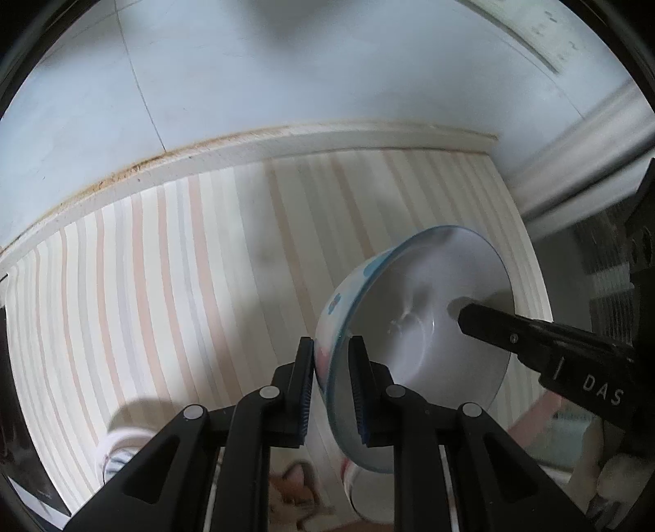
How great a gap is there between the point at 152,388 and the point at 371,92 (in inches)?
16.55

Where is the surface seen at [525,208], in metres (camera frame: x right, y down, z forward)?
(0.414, -0.148, 0.400)

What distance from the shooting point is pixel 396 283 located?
0.524 ft

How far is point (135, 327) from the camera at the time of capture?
21.6 centimetres

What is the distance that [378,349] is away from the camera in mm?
156

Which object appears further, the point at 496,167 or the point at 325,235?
the point at 496,167

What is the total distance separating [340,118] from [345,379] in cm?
29.7

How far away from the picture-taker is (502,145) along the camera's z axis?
387mm

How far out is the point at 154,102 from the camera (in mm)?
151

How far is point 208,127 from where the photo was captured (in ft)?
0.721

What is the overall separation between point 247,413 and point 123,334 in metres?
0.256

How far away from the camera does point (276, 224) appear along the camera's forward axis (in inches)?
10.93

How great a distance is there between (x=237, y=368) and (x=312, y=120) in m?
0.298

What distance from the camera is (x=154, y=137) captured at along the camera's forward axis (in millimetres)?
194

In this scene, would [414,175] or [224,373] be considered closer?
[224,373]

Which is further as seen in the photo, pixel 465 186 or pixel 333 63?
pixel 465 186

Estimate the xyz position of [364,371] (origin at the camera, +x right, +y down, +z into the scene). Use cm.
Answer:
(1.4, 3.7, 9.4)

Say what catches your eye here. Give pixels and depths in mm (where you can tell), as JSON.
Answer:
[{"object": "white bowl", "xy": [430, 311], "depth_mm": 172}, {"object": "stained cream edge strip", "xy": [246, 152], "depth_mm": 270}, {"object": "white striped cup", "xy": [119, 450]}]
